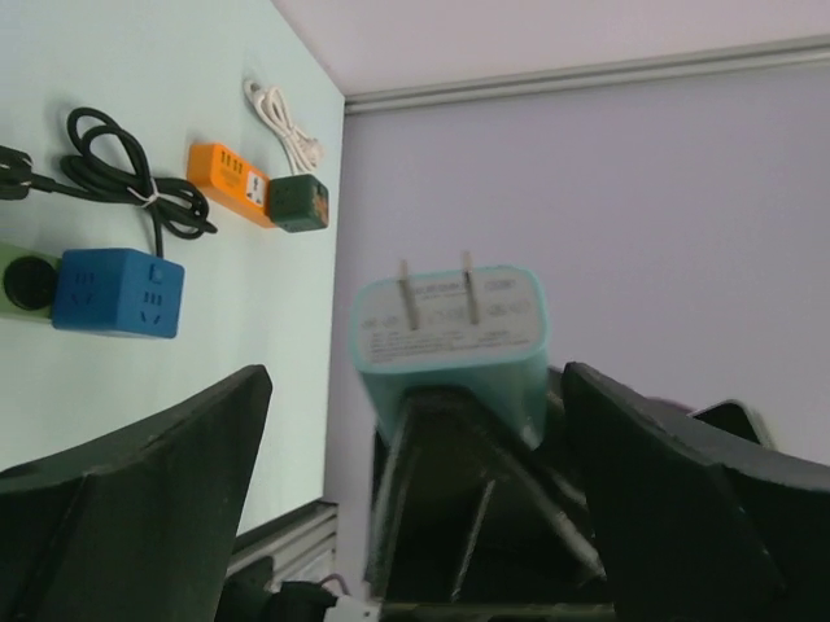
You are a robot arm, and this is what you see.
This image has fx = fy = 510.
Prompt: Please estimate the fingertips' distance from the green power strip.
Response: About 33.0 cm.

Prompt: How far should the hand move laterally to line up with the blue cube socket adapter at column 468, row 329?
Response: Looks like 1.3 cm to the right.

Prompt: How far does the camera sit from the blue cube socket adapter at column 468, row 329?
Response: I'd say 11.5 cm.

